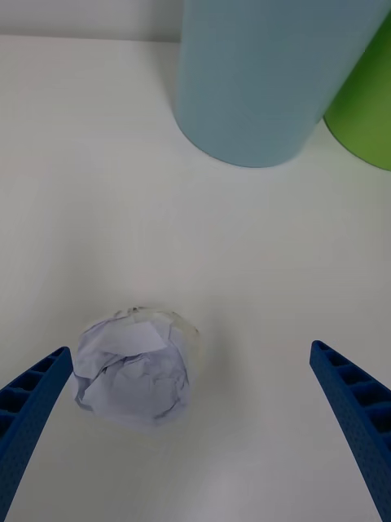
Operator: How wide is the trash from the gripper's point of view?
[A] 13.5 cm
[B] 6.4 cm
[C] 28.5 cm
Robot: [B] 6.4 cm
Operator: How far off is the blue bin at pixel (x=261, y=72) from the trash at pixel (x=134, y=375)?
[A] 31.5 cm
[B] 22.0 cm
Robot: [B] 22.0 cm
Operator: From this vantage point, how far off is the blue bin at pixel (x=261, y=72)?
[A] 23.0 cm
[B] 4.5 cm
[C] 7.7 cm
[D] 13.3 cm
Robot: [A] 23.0 cm
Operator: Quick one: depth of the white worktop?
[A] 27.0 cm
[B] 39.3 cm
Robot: [A] 27.0 cm
